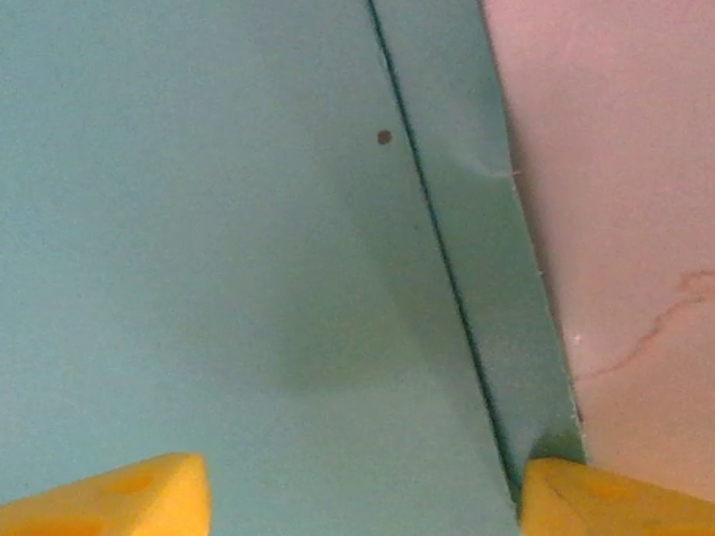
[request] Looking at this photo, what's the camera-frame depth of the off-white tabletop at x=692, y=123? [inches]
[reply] approximately 2.4in
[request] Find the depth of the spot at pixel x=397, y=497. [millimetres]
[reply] approximately 104mm
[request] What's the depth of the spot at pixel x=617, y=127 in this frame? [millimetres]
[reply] approximately 65mm
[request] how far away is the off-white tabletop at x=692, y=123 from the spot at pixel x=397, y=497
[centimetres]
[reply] approximately 7.3cm
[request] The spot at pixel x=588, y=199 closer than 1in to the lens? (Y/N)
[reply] N
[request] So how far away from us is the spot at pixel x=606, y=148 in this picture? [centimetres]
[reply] approximately 6.6cm
